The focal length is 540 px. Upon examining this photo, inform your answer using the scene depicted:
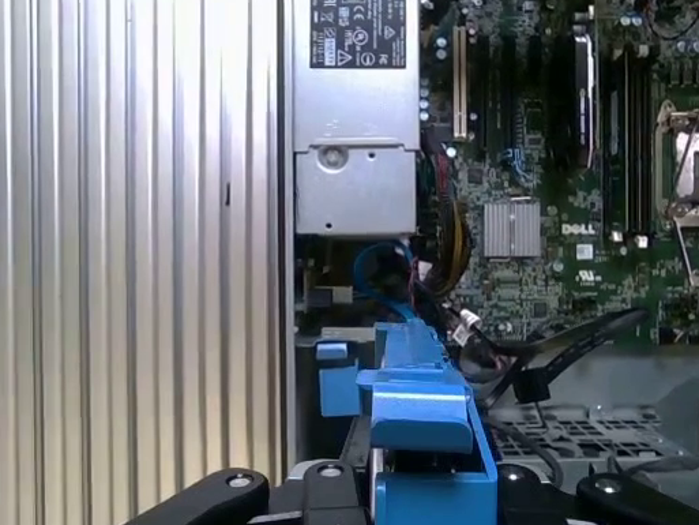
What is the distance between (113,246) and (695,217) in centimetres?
46.7

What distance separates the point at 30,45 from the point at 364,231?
1.201 ft

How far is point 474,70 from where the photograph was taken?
1.365 ft

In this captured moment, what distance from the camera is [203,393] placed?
1.482ft

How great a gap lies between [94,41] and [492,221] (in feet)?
1.18

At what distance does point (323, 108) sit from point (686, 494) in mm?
332

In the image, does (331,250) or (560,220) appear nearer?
(331,250)

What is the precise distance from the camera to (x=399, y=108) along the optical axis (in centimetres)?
27.8

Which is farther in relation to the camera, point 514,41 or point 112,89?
point 112,89

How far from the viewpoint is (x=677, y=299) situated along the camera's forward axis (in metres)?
0.42

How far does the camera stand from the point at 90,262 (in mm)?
454

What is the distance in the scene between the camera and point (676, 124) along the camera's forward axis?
41.1cm

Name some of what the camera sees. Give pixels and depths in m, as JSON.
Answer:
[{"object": "blue carrier", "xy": [421, 461], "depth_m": 0.109}]

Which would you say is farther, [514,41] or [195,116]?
[195,116]

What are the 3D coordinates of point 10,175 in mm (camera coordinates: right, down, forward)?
(-284, -73, 457)

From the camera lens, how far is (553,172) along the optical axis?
41.9 cm

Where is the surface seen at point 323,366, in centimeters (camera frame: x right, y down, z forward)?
(-1.4, 5.6, 29.0)

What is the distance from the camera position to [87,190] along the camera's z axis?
45.5cm
